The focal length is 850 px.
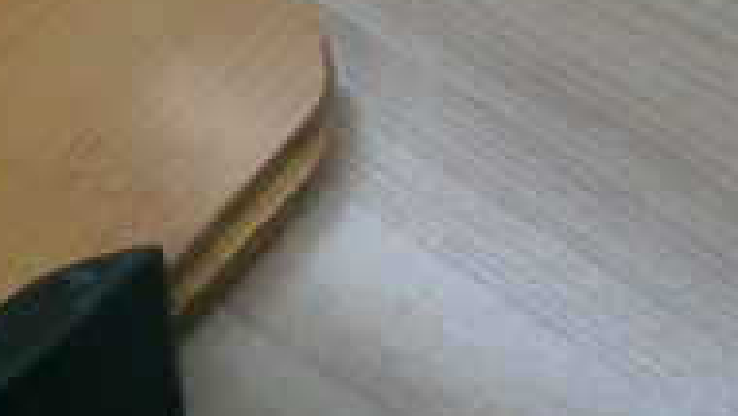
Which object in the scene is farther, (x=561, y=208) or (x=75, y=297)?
(x=561, y=208)

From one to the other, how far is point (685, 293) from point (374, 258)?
0.037 metres

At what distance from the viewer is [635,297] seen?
0.315 feet

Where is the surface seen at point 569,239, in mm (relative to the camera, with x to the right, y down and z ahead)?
(24, 4, 100)

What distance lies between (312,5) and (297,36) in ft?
0.045

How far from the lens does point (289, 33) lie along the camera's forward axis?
0.361 feet

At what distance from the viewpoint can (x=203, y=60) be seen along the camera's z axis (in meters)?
0.110

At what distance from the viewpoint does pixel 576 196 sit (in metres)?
0.103

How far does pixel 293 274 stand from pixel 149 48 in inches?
1.34

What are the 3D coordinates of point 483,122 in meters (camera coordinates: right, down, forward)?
(0.015, -0.011, 0.109)

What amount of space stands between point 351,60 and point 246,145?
22 mm

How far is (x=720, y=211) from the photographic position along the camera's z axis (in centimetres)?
9.9

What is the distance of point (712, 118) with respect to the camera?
0.104 meters

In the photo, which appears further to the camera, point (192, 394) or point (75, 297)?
point (192, 394)

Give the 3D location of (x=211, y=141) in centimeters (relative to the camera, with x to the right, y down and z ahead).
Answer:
(-1.8, -0.8, 10.5)

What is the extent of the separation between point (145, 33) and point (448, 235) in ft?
0.152

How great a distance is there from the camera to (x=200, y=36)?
0.367 ft

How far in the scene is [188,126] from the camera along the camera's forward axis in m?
0.106

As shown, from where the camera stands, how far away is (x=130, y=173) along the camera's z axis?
0.105m

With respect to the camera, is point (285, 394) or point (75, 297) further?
point (285, 394)
